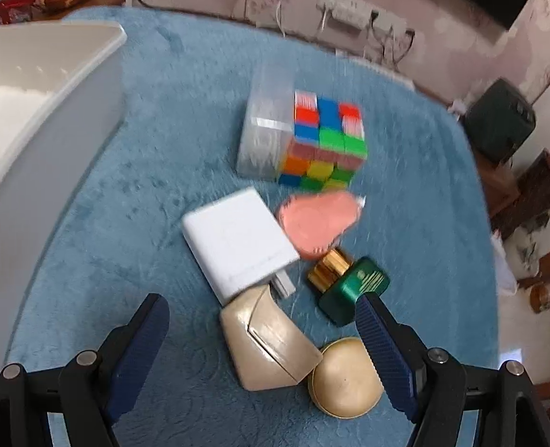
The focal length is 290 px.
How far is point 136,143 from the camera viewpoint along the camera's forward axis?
215mm

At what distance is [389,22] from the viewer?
856 millimetres

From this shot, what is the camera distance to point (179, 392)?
0.472ft

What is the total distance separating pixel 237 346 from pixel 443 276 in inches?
7.44

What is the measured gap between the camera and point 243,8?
912mm

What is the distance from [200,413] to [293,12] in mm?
1198

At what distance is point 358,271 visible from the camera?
0.169 meters

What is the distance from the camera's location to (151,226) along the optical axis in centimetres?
18.7

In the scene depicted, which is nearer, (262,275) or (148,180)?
(262,275)

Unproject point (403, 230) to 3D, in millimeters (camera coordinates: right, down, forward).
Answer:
(113, 6, 239)

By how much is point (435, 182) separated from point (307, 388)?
242mm

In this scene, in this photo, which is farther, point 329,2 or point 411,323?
point 329,2

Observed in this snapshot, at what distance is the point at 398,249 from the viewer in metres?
0.229

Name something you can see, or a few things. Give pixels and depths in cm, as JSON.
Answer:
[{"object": "blue cloth", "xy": [174, 150], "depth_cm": 22.0}, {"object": "bin", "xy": [36, 131], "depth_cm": 11.5}]

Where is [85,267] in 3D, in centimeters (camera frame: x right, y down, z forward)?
(-12.4, 2.9, 16.1)

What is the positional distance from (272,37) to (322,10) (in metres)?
0.781

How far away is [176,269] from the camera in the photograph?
0.179m

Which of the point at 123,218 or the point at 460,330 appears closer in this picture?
the point at 123,218
